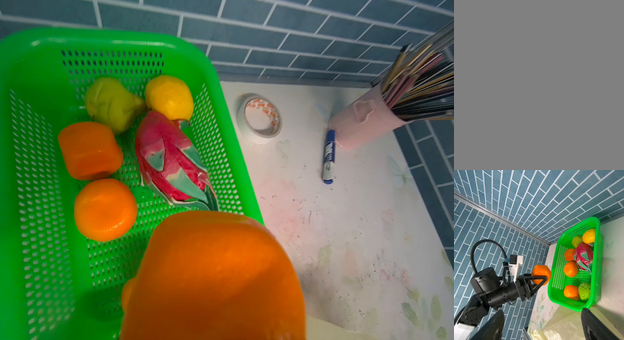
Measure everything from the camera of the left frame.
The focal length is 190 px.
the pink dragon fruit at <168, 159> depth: 23.9 centimetres
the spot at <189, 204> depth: 27.2 centimetres
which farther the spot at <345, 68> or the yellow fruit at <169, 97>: the spot at <345, 68>
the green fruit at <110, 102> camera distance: 25.4 centimetres
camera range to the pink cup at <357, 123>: 44.9 centimetres
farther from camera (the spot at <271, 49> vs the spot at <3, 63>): the spot at <271, 49>
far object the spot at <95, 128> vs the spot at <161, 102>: the spot at <161, 102>
